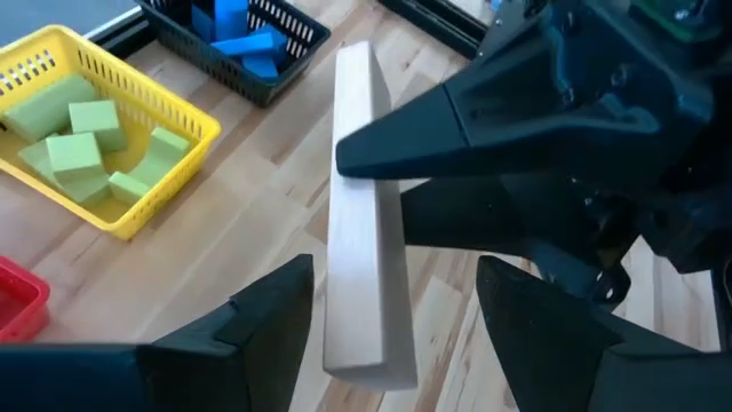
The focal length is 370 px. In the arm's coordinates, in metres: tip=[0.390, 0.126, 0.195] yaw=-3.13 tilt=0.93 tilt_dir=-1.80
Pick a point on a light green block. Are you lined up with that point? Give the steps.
Light green block: at (37, 118)
Going straight down, the gripper lands at: (298, 371)
Offset right in the image ≈ -0.219 m
Offset up in the image ≈ 0.163 m
Image right, in the arm's axes = (cos(yaw), sin(yaw)) = (cos(-3.13), sin(-3.13)) = (-1.000, -0.012)
Image up, in the arm's axes = (-sin(yaw), cos(yaw)) = (0.012, -1.000)
Move = offset right × image right + offset up × image up = -0.219 × (-1.000, -0.012) + 0.163 × (0.012, -1.000) = (0.221, -0.160) m
Target = tip + move = (0.390, 0.126) + (0.221, -0.160) = (0.611, -0.034) m
Distance to move = √(0.221² + (-0.160)²) = 0.273 m
Lined up (within 0.02 m)? 0.273 ≥ 0.02, so no
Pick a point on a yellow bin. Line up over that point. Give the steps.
Yellow bin: at (54, 53)
Going straight down, the gripper lands at: (298, 371)
Offset right in the image ≈ -0.223 m
Offset up in the image ≈ 0.215 m
Image right, in the arm's axes = (cos(yaw), sin(yaw)) = (cos(-3.13), sin(-3.13)) = (-1.000, -0.012)
Image up, in the arm's axes = (-sin(yaw), cos(yaw)) = (0.012, -1.000)
Move = offset right × image right + offset up × image up = -0.223 × (-1.000, -0.012) + 0.215 × (0.012, -1.000) = (0.226, -0.212) m
Target = tip + move = (0.390, 0.126) + (0.226, -0.212) = (0.616, -0.086) m
Distance to move = √(0.226² + (-0.212)²) = 0.310 m
Lined up to begin with (within 0.02 m)? 0.310 ≥ 0.02, so no
